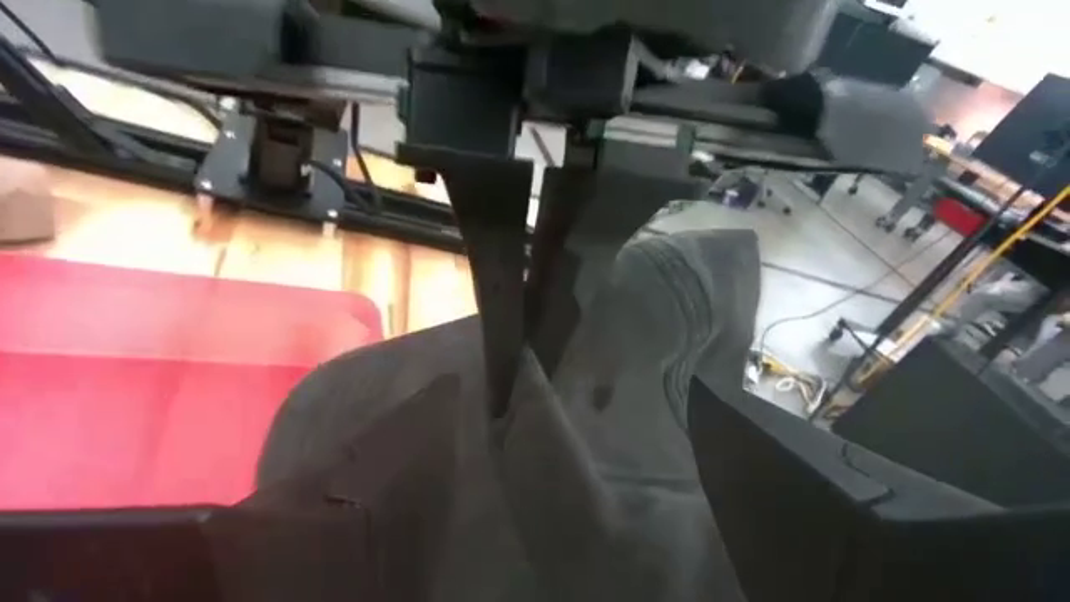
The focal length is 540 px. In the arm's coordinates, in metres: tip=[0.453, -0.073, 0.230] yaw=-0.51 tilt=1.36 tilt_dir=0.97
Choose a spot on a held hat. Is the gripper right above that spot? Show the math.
Held hat: pixel (669, 335)
Going straight down, the gripper lands at: (493, 535)
Gap right in the picture ≈ 0.037 m
Gap up in the picture ≈ 0.049 m
Picture right, in the arm's axes = (cos(yaw), sin(yaw)) = (cos(-0.51), sin(-0.51)) = (0.873, -0.488)
Picture up, in the arm's axes = (-sin(yaw), cos(yaw)) = (0.488, 0.873)
Move = gap right × picture right + gap up × picture up = 0.037 × (0.873, -0.488) + 0.049 × (0.488, 0.873) = (0.056, 0.025) m
New position = tip + move = (0.453, -0.073) + (0.056, 0.025) = (0.509, -0.048) m
Length of the move = √(0.056² + 0.025²) = 0.061 m
Lined up (within 0.02 m)? 0.061 ≥ 0.02, so no
